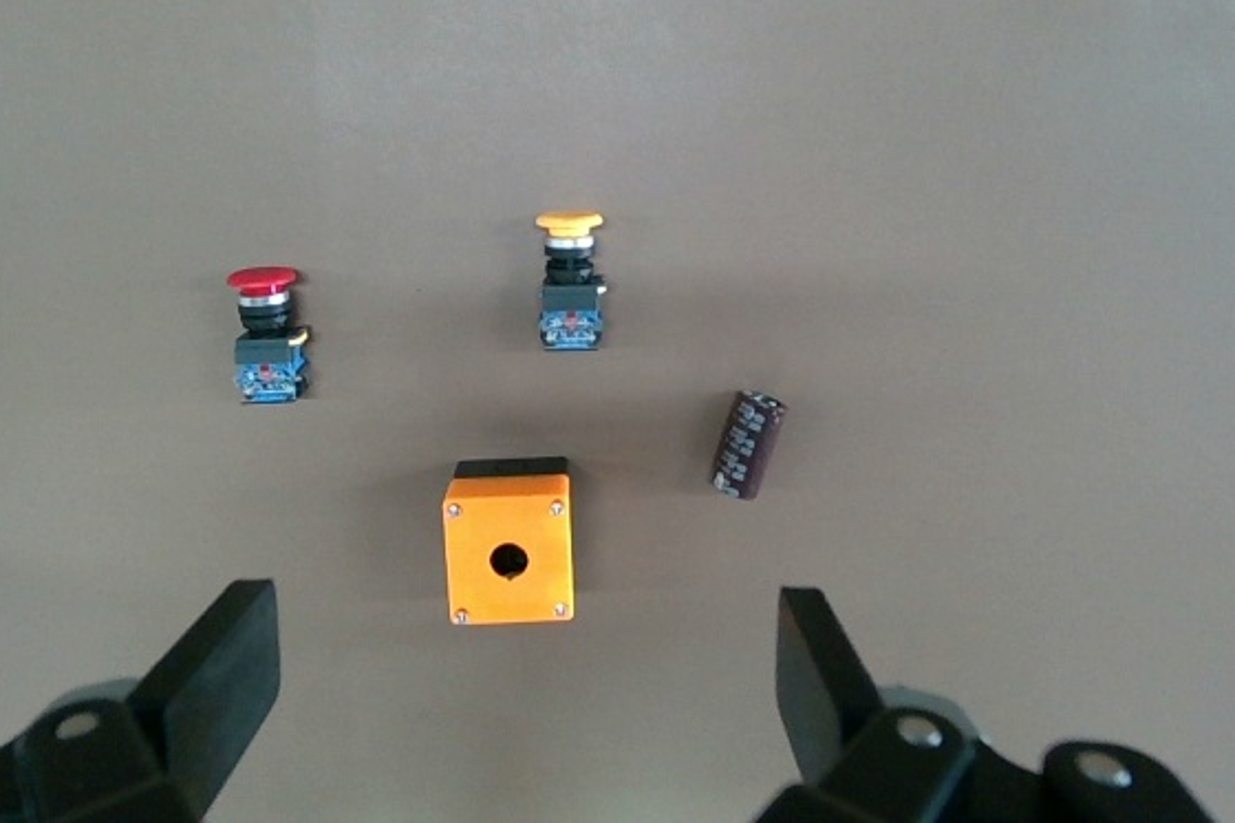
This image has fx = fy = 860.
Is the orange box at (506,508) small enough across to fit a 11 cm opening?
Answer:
yes
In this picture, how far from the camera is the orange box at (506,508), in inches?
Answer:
The depth is 19.1 in.
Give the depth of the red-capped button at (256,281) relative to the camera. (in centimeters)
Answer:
About 49.0 cm.
